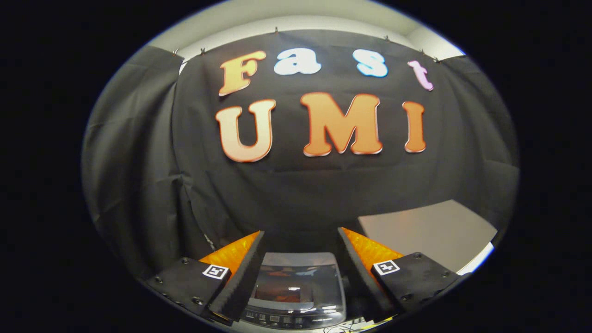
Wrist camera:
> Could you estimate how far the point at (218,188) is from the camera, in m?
Somewhere near 0.751 meters.
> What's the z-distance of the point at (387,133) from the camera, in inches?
Estimated at 24.3 inches.
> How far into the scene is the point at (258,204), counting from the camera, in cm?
74.5 centimeters or so.
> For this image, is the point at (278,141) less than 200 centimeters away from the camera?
Yes
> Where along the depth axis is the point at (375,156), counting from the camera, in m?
The camera is 0.646 meters from the point at (375,156).
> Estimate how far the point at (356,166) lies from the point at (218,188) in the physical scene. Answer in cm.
That's roughly 74.5 centimeters.
